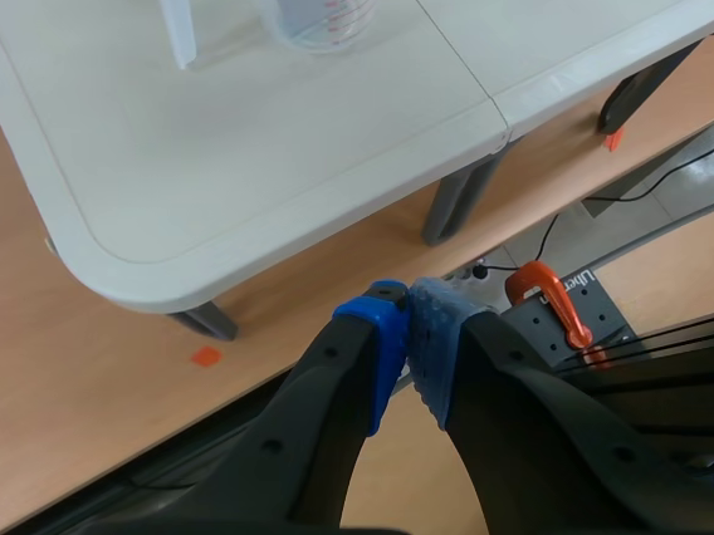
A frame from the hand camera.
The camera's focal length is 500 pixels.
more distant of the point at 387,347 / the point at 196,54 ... point at 196,54
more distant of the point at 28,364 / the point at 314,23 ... point at 28,364
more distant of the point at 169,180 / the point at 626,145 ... point at 626,145
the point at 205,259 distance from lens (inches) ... 11.2
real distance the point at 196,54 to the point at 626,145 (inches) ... 18.6
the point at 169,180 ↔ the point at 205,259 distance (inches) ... 2.1
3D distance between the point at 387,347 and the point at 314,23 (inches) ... 9.5
